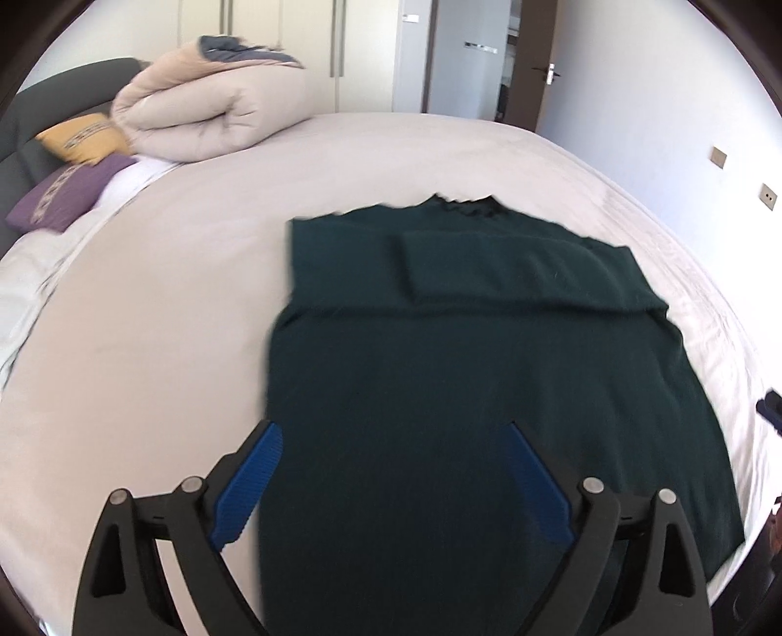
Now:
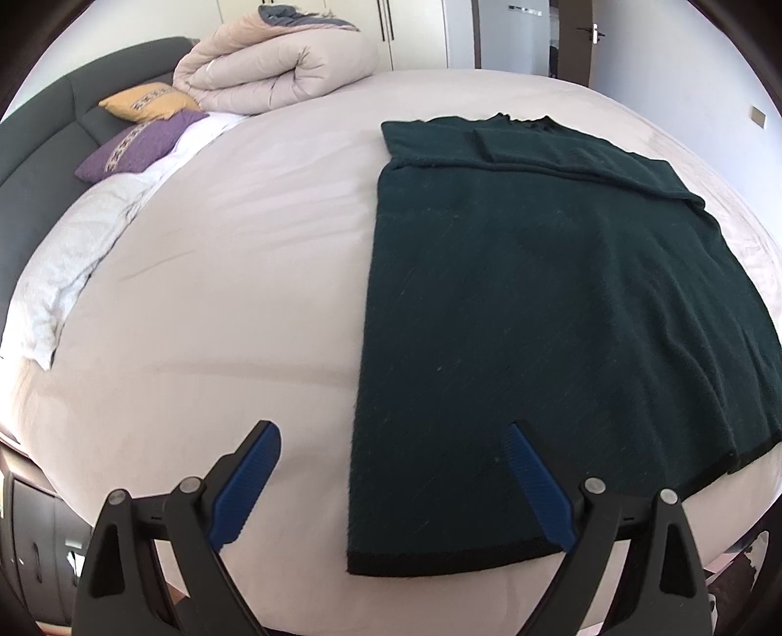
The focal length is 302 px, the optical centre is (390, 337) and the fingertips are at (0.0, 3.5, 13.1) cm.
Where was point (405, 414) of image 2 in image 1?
out of view
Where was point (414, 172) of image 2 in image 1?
[310, 330]
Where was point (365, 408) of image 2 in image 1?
out of view
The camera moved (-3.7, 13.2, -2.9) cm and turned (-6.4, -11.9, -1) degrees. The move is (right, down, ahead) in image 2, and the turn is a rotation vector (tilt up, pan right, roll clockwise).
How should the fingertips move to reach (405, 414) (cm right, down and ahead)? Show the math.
In image 1: out of view, so can't triangulate
Estimated depth: about 14.3 cm
Right of the camera = (x - centre x) * depth / focal length = (405 - 390) * 14.3 / 302 = 0.7 cm
Down from the camera = (y - centre y) * depth / focal length = (414 - 337) * 14.3 / 302 = 3.6 cm
Offset = (right, down, depth) - fingertips = (0.7, 3.6, 14.3) - (0.0, 3.5, 13.1) = (0.7, 0.1, 1.2) cm
If I closed now, would that point be between the fingertips? maybe
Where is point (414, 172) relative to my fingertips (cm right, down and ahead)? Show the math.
In image 1: (310, 330)
Lens distortion: too large to triangulate
Estimated depth: about 27.1 cm
Right of the camera: about 2.4 cm
Down from the camera: about -16.7 cm
Offset = (right, down, depth) - fingertips = (2.4, -16.7, 27.1) - (0.0, 3.5, 13.1) = (2.4, -20.2, 14.0) cm
If I closed now, would that point be between the fingertips? no
